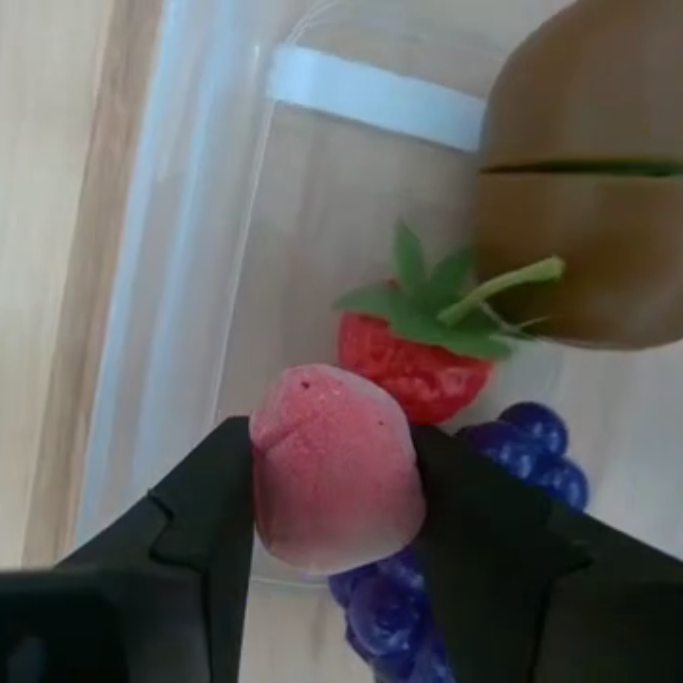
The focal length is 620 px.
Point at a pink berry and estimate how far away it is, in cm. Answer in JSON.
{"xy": [332, 471], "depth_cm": 8.7}
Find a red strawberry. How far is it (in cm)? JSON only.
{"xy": [418, 361], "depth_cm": 11.3}
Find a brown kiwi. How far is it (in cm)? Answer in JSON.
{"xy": [630, 171], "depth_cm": 10.5}
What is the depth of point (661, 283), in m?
0.11
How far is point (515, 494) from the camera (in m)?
0.07
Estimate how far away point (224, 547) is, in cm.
6.9
